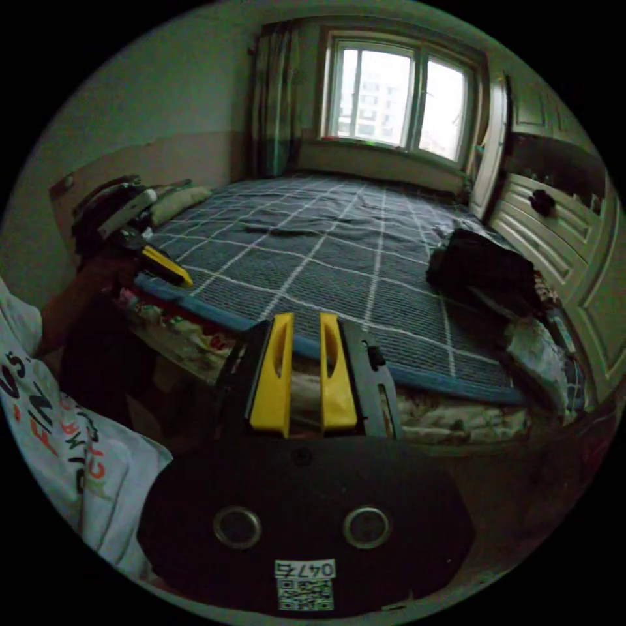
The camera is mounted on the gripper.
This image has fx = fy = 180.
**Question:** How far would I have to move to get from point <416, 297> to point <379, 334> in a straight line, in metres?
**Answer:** 0.224

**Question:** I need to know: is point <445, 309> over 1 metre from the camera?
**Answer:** nope

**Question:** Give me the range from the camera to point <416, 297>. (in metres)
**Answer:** 0.536

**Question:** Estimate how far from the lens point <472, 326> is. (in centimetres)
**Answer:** 46.2

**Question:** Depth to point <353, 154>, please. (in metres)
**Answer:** 1.928

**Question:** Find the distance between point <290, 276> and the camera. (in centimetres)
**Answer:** 55.8

